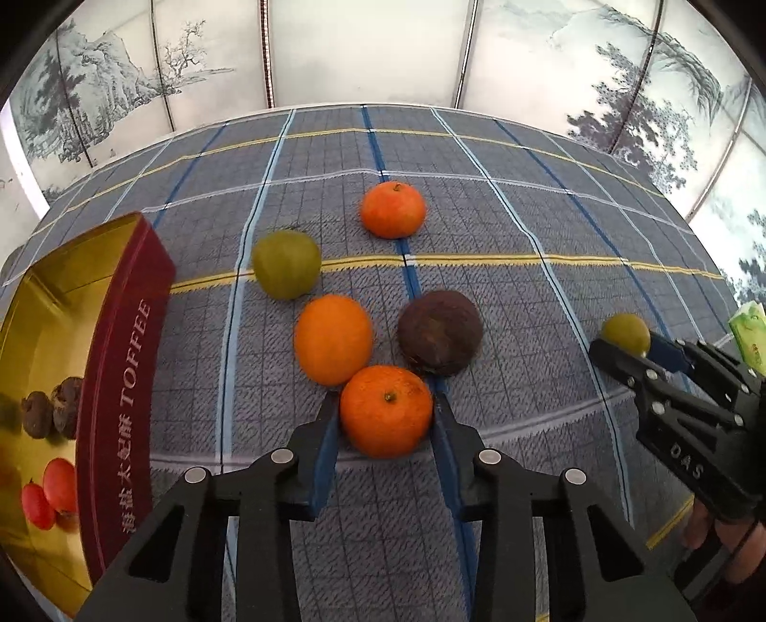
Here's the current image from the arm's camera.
Which side of the dark brown fruit at (x=441, y=331) is the midpoint between the dark brown fruit at (x=441, y=331) and the green fruit at (x=286, y=263), right or left? Format: JSON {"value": "left"}
Viewing this photo the right way up, on which side of the dark brown fruit at (x=441, y=331) does the green fruit at (x=286, y=263) appear: right or left? Format: JSON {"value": "left"}
